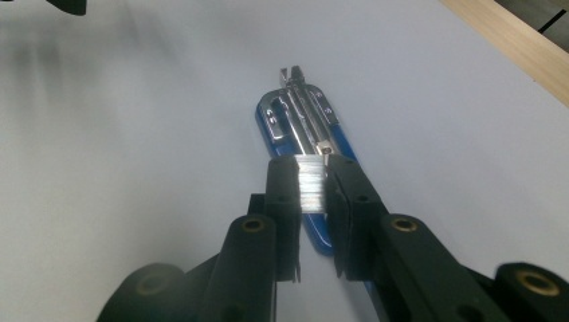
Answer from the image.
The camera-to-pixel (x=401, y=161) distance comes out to 8.7 in.
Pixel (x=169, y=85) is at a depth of 10.2 in.
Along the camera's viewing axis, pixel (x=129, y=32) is 11.7 in out.
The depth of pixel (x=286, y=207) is 3.1 in.
